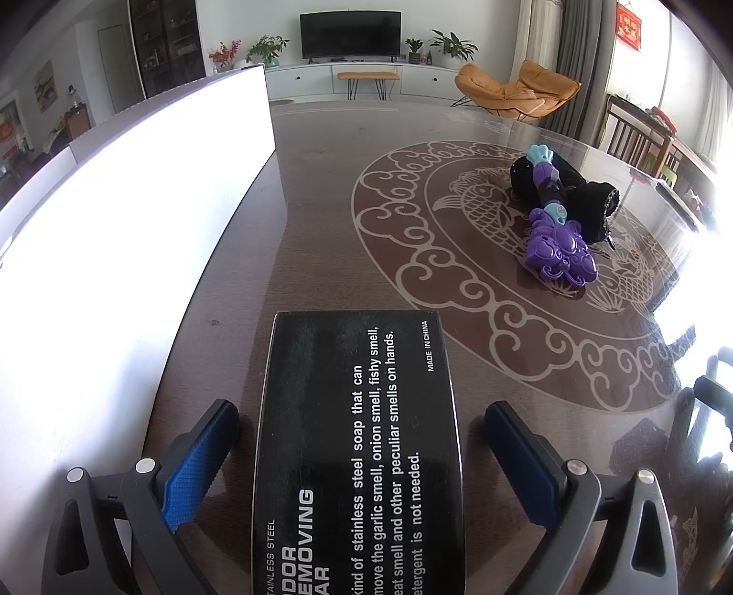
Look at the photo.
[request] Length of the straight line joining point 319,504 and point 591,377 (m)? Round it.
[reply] 0.15 m
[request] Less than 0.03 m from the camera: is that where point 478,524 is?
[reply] nope
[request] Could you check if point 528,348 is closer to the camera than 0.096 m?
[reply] nope
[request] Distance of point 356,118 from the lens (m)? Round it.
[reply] 0.36 m
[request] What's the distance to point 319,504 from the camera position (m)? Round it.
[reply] 0.06 m
